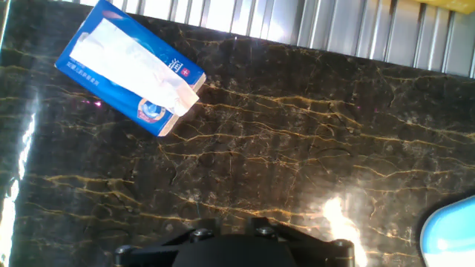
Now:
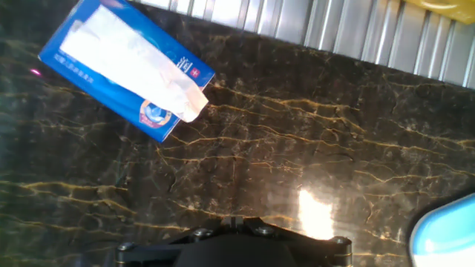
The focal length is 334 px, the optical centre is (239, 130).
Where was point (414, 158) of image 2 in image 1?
[418, 152]
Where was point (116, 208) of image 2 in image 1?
[124, 199]
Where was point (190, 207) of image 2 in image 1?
[190, 199]
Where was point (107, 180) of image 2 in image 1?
[116, 174]
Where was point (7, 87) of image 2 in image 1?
[35, 95]
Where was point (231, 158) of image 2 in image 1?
[228, 153]
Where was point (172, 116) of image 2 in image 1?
[166, 111]
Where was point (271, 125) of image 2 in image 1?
[265, 122]
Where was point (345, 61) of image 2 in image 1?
[337, 58]
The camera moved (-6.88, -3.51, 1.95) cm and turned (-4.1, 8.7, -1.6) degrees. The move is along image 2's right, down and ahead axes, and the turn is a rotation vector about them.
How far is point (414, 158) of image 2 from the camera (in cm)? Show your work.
Same point in image 1: (418, 152)
Lens distortion: small
Corrected for the turn = (418, 152) rotated by (4.1, -8.7, 1.6) degrees = (357, 131)
Shift in x = 357 - 414 = -57 px
Pixels from centre = 357 - 239 = 118 px
Depth = (focal length * move right - pixels from centre * move ahead) / shift = (334 * (-6.88) - 118 * 1.95) / (-57) = (-2297.92 - 230.1) / (-57) = -2528.02 / (-57) = 44.4 cm
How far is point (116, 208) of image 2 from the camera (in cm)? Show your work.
Same point in image 1: (124, 199)
Lens distortion: small
Corrected for the turn = (124, 199) rotated by (4.1, -8.7, 1.6) degrees = (64, 174)
Shift in x = 64 - 116 = -52 px
Pixels from centre = 64 - 239 = -175 px
Depth = (focal length * move right - pixels from centre * move ahead) / shift = (334 * (-6.88) - (-175) * 1.95) / (-52) = (-2297.92 - (-341.25)) / (-52) = -1956.67 / (-52) = 37.6 cm
